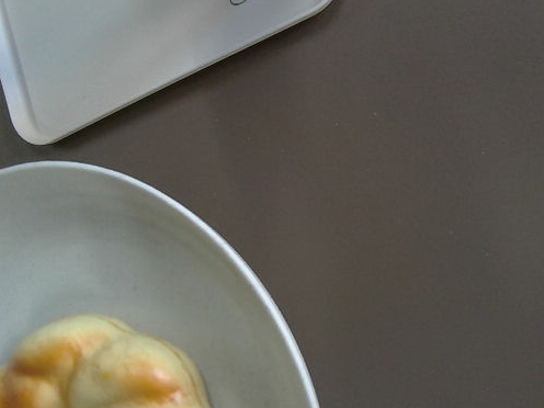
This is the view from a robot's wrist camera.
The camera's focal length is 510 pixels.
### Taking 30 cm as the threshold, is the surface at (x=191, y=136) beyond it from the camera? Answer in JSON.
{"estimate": true}

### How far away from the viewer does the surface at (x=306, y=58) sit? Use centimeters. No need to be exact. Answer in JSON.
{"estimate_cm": 35}

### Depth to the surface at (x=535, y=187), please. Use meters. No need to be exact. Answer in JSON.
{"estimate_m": 0.30}

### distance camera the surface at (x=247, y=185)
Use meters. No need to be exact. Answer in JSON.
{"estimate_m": 0.37}

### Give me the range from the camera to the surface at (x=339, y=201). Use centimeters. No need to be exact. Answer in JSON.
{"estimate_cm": 34}

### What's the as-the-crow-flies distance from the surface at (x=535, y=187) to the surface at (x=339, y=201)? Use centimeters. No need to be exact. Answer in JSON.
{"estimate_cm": 12}

